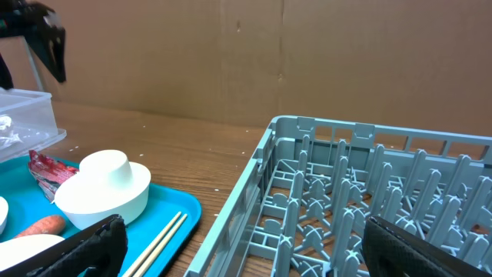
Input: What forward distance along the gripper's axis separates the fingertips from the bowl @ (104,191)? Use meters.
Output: That'd be 0.188 m.
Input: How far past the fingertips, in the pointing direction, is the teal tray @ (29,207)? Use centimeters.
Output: Still 22.1 cm.
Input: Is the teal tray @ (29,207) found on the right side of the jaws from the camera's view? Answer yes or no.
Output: no
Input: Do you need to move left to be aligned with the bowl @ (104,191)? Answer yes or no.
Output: yes
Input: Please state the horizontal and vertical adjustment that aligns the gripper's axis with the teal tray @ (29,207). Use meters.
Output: You'd move 0.325 m to the left and 0.179 m down.
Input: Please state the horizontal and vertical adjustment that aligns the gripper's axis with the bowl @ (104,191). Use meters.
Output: The in-plane displacement from the gripper axis to the bowl @ (104,191) amounts to 0.180 m to the left and 0.125 m down.
